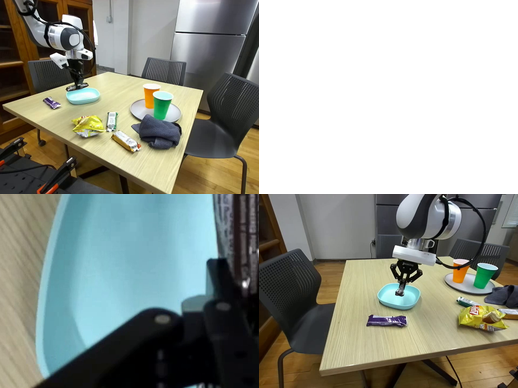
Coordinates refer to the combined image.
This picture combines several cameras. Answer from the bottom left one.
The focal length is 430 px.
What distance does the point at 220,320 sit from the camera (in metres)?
0.12

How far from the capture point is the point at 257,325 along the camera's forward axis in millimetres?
145

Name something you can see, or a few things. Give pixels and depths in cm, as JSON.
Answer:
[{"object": "light blue shallow bowl", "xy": [134, 227], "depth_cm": 23.1}]

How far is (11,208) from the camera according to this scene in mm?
220

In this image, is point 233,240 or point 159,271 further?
point 159,271

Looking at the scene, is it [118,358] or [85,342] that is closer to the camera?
[118,358]

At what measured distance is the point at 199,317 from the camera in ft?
0.43

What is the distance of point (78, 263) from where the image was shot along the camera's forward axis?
9.28 inches

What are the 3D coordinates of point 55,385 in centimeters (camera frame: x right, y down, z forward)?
(-1.6, 2.1, 10.0)

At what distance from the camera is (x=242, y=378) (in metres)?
0.09

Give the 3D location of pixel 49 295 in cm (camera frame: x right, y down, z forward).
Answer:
(-4.0, 0.2, 22.3)

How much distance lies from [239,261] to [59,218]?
97 mm

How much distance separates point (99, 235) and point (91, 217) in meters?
0.01

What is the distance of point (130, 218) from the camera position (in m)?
0.23

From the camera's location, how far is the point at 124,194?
22.1 cm

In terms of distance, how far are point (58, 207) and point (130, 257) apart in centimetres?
5.4

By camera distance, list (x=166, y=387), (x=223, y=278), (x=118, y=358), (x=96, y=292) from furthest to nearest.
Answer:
(x=96, y=292) → (x=223, y=278) → (x=166, y=387) → (x=118, y=358)

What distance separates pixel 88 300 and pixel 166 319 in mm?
132
